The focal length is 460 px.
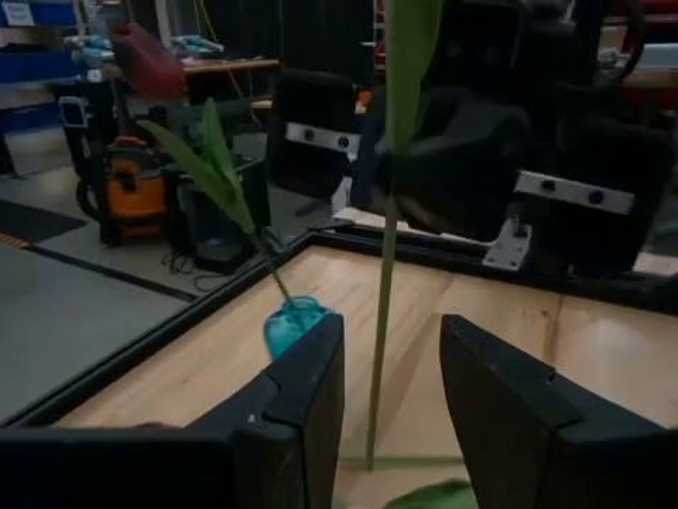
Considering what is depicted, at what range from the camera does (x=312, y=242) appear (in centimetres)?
76.8

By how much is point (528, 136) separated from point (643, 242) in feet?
0.217

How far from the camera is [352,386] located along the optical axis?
45.5 centimetres

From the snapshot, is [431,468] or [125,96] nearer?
[431,468]

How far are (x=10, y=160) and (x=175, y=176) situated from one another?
2.752 meters

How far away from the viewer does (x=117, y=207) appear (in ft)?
9.293

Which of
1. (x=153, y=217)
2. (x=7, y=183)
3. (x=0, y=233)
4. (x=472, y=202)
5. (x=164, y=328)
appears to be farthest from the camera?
(x=7, y=183)

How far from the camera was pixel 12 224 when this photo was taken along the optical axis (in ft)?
10.970

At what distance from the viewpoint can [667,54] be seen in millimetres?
2115

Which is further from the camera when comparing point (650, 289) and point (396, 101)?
point (650, 289)

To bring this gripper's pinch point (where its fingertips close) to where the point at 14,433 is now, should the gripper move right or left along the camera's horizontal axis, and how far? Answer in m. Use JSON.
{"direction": "left", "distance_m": 0.039}

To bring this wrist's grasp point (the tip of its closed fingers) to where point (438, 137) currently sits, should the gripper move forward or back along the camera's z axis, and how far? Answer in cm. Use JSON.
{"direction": "forward", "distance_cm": 6.8}

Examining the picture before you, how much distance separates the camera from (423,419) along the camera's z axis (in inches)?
16.19

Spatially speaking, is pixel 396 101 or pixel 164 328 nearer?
pixel 396 101

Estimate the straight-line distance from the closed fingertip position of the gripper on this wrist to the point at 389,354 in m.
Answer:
0.403

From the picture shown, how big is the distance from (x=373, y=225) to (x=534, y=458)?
0.738m

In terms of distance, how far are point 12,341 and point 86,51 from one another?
2.400m

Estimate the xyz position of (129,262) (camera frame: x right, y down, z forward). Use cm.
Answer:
(-122.1, 4.5, 270.1)

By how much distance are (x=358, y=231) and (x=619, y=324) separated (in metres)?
0.410

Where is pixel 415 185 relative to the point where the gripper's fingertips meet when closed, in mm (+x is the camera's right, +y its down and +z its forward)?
(14, -45, 56)

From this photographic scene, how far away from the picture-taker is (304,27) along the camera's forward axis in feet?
13.903

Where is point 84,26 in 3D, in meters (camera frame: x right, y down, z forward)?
(-2.596, -2.326, 4.731)

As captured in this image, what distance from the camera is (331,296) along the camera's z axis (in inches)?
24.36

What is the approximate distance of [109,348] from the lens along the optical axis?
1.956m

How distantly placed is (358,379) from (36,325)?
7.193ft

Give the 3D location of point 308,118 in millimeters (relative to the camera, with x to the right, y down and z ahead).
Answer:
(-16, -73, 245)

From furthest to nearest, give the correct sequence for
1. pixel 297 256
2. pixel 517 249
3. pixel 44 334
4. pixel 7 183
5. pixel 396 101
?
pixel 7 183 → pixel 44 334 → pixel 297 256 → pixel 517 249 → pixel 396 101
